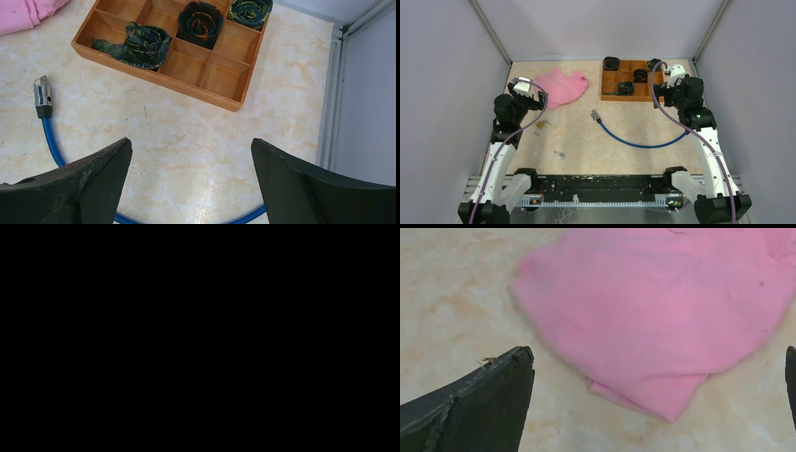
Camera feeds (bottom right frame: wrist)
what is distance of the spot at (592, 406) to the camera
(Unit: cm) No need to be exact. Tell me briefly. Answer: The z-distance from the camera to the spot at (592, 406) is 42 cm.
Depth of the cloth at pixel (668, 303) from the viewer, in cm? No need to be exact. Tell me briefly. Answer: Relative to the camera, the cloth at pixel (668, 303) sits at a depth of 41 cm.
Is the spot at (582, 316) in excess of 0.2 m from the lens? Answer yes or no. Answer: Yes.
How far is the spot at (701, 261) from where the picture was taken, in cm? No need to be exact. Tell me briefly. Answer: The spot at (701, 261) has a depth from the camera of 43 cm.
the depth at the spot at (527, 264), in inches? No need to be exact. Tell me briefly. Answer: The distance from the camera to the spot at (527, 264) is 19 in.
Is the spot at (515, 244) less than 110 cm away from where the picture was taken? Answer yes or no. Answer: Yes.
